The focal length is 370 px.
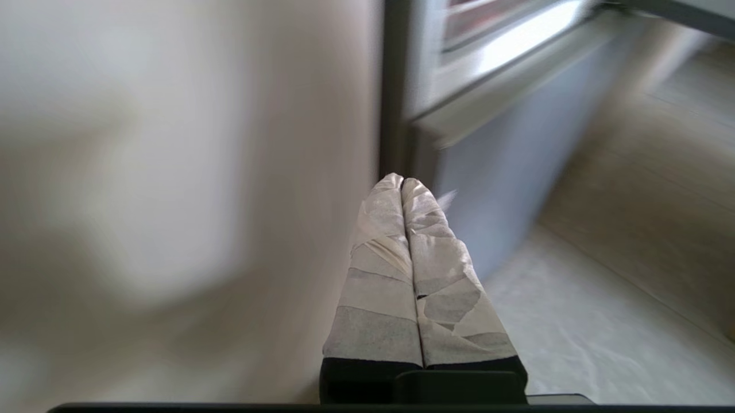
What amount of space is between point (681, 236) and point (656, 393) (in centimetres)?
59.9

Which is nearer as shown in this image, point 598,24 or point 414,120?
point 414,120

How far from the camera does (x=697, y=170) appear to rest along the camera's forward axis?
154.0 centimetres

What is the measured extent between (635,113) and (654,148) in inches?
8.79

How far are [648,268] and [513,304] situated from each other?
49.7cm

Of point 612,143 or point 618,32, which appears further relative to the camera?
point 612,143

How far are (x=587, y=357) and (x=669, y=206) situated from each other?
0.75 m

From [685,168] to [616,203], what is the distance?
435 mm

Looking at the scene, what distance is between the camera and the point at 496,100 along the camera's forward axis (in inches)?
19.54

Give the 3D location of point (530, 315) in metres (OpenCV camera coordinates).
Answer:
(0.500, 0.318, 1.144)

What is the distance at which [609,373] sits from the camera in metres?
1.06

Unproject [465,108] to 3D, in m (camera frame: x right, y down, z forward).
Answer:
(0.127, -0.135, 0.482)

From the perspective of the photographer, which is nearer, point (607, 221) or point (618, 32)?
point (618, 32)

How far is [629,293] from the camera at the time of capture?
1183mm

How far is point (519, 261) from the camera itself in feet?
4.12

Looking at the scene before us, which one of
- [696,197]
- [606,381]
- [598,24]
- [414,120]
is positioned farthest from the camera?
[696,197]

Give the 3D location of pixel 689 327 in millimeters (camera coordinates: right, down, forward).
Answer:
(975, 349, 1119)

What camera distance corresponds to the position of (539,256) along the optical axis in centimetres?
126.6

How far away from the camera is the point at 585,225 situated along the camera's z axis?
1.34 m

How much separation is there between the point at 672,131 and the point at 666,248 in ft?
2.40

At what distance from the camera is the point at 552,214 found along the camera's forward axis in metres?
1.37

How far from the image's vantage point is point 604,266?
1242 mm

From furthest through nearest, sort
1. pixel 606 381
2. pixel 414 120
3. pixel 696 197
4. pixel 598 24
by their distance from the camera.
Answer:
pixel 696 197 → pixel 606 381 → pixel 598 24 → pixel 414 120
